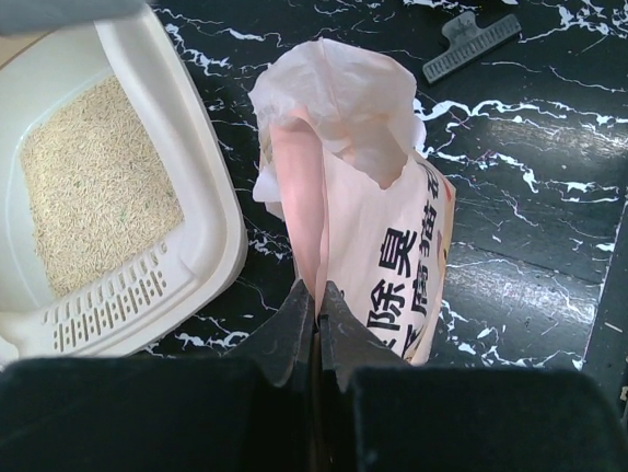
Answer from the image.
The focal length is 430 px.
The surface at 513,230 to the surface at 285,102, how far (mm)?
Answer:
Approx. 263 mm
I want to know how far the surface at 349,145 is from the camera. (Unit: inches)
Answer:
Approx. 7.9 in
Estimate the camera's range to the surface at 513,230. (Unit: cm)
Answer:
Approx. 37.2 cm
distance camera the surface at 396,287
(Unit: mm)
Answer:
Approx. 203 mm
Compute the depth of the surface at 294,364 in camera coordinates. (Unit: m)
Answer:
Approx. 0.077 m
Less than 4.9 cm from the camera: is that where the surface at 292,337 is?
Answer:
No
